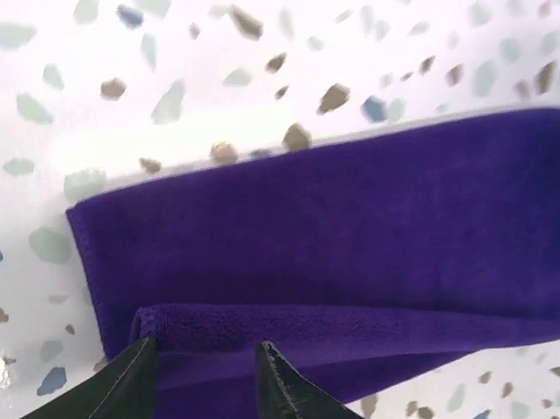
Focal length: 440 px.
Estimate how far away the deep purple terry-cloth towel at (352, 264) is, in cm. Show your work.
Actual span ≈ 14.1 cm
Edges: (320, 148), (386, 386)
Span in the image = √((386 - 320)² + (386 - 148)²) = 247 px
Depth = focal length · actual span / span in the image = 440 · 14.1 / 247 = 25.1 cm
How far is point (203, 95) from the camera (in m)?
0.205
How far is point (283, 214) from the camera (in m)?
0.221
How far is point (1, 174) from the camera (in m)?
0.183
